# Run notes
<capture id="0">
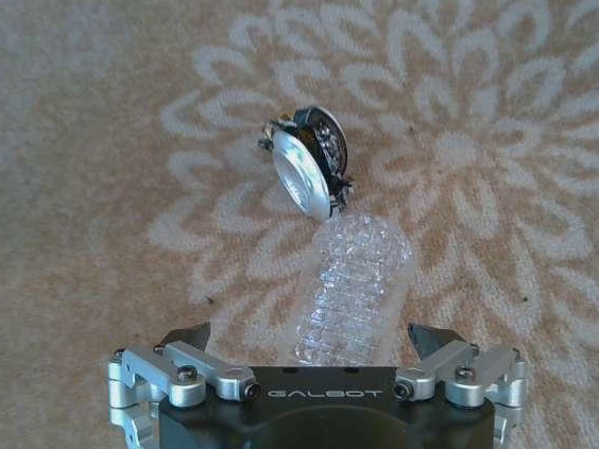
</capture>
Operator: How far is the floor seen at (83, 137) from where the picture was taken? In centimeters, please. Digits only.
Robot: 34.2
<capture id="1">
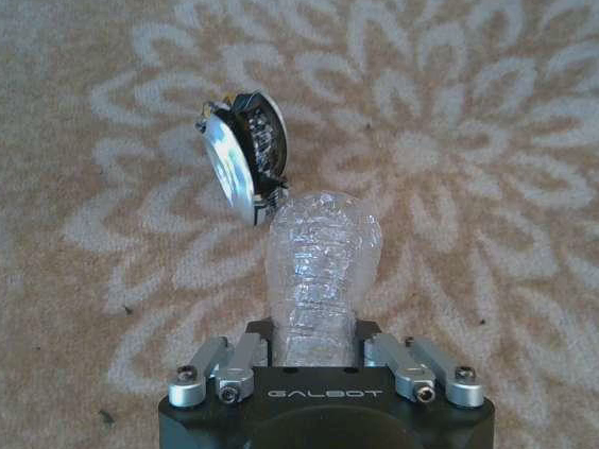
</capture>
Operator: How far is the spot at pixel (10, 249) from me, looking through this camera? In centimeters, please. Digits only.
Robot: 26.3
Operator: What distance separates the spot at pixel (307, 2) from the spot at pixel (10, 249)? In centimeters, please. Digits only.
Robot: 27.4
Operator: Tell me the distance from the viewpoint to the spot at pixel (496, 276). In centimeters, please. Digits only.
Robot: 24.9
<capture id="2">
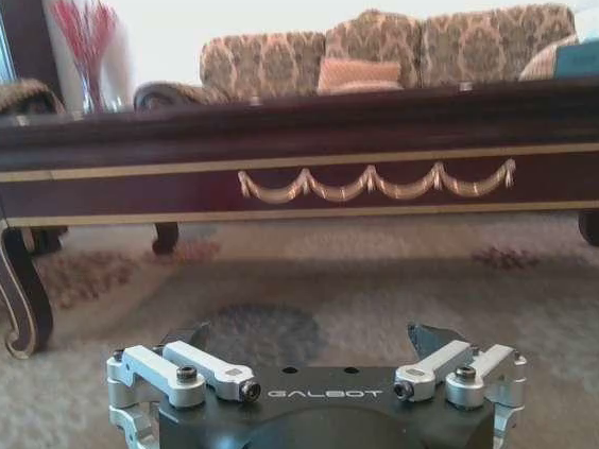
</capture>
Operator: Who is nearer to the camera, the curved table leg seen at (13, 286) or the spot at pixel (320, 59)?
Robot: curved table leg seen at (13, 286)
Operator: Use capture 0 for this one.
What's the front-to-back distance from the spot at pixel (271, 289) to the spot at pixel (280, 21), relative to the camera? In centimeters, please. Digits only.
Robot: 7.1
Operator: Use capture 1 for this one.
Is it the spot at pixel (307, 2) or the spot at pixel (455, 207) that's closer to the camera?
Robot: spot at pixel (455, 207)
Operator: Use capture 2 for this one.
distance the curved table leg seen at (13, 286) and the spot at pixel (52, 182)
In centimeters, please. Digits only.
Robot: 27.1
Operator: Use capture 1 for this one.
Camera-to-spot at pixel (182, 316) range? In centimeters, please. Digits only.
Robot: 24.6
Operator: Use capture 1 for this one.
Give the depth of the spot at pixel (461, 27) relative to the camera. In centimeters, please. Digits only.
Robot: 30.7
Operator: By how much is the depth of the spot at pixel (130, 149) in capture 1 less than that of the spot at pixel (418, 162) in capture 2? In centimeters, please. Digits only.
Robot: 41.0
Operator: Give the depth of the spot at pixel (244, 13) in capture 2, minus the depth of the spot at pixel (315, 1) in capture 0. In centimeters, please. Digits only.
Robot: 233.5
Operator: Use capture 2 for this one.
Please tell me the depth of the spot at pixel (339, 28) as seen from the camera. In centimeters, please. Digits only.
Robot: 243.4
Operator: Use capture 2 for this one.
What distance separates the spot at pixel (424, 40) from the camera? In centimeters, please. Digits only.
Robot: 234.7
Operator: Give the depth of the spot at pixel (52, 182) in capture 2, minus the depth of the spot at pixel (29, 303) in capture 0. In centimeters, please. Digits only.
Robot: 48.4
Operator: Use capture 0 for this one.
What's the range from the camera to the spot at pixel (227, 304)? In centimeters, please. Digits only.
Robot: 28.8
